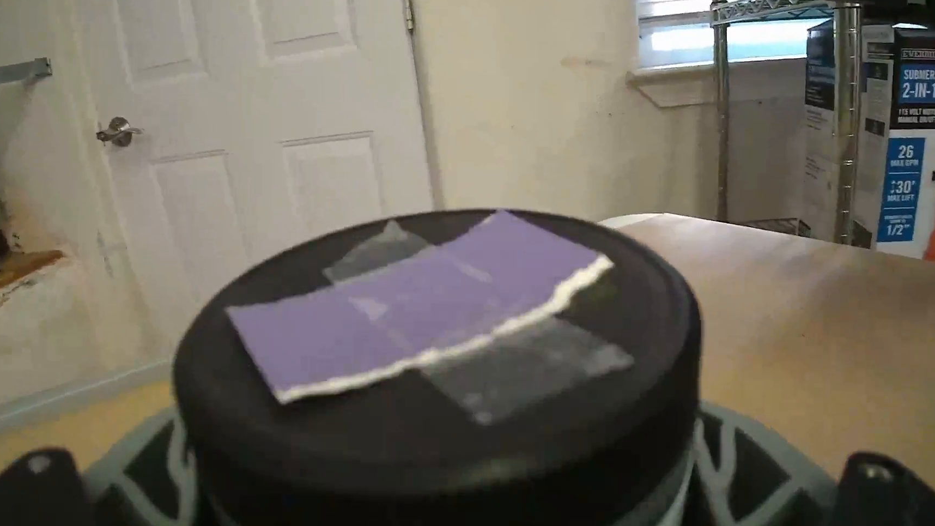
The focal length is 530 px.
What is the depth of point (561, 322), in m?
0.066
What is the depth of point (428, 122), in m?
1.059
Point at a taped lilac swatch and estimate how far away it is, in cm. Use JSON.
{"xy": [417, 329], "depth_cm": 6.6}
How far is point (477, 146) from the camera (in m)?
1.049
